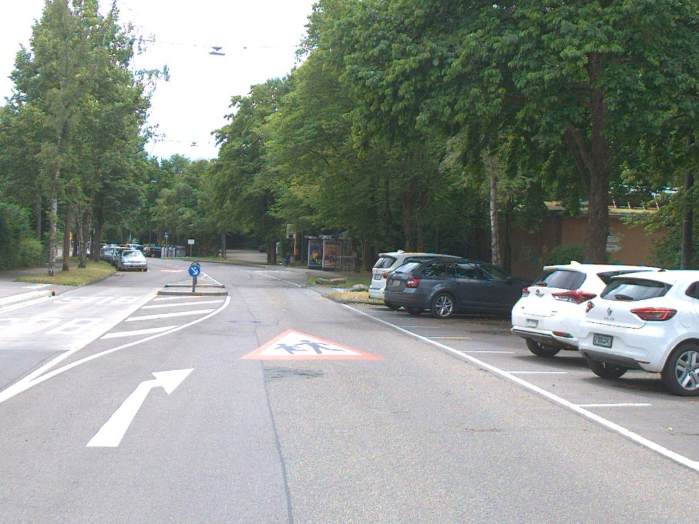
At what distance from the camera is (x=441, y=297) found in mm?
24121

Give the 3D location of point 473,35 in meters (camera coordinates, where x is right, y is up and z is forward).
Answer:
(2.63, 4.60, 20.51)

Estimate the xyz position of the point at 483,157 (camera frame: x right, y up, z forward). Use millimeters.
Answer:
(4580, 3414, 32977)

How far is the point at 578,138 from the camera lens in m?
25.0

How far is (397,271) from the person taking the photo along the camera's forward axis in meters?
24.7

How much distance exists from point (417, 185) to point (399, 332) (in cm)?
2840

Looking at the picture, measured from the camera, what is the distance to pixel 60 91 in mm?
45232

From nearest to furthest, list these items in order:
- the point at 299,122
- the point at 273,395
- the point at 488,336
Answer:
the point at 273,395 < the point at 488,336 < the point at 299,122

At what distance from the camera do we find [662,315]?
11.5 meters

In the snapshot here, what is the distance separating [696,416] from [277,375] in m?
4.96

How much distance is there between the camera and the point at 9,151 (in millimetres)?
43625

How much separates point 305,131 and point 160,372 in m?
32.9

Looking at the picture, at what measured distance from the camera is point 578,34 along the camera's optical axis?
20.1m

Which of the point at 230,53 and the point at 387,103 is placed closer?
the point at 387,103

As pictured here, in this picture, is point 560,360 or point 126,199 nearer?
point 560,360

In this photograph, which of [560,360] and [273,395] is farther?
[560,360]

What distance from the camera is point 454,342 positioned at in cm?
1723

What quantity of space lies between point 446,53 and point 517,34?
1.57 m

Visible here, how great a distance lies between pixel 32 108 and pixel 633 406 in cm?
3567

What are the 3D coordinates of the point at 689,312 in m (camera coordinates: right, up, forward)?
(4.04, -0.57, 11.58)

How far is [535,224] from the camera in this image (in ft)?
155

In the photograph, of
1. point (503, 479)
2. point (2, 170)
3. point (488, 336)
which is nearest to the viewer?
point (503, 479)

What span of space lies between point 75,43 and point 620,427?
138ft
